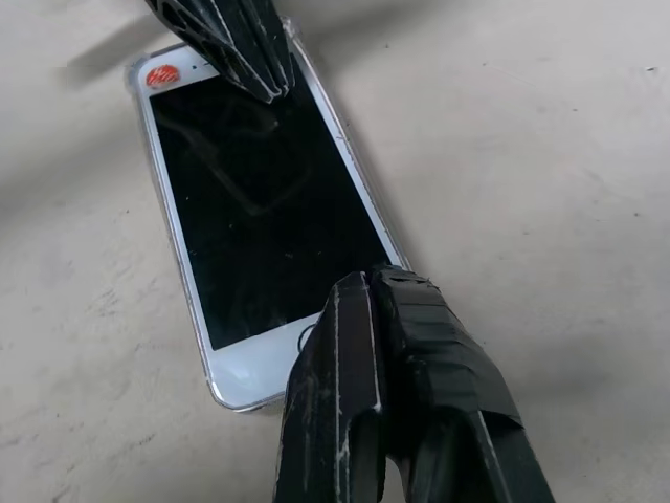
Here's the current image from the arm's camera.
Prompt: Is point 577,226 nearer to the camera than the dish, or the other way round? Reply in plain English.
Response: This photo doesn't show any dish.

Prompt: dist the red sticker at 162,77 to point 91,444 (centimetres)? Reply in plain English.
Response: About 11.2 cm apart.

